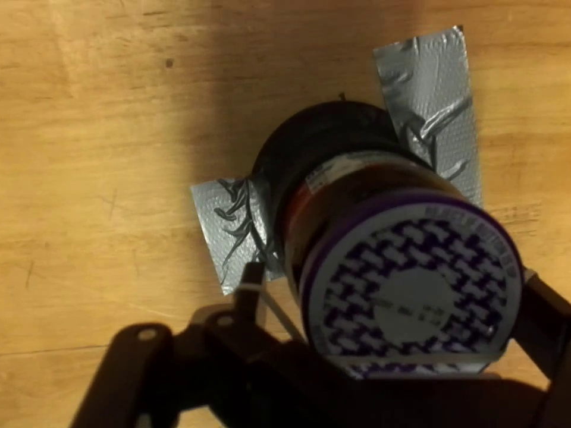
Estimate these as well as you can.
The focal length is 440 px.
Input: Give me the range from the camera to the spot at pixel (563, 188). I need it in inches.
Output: Roughly 9.9 inches
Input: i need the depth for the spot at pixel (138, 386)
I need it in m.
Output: Roughly 0.091 meters
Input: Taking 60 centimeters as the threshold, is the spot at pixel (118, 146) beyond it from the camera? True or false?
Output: False
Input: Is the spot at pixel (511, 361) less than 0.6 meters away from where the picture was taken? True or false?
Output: True
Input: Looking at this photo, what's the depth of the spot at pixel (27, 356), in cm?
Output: Roughly 27.6 centimeters
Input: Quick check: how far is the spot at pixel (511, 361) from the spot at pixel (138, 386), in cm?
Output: Roughly 27.8 centimeters
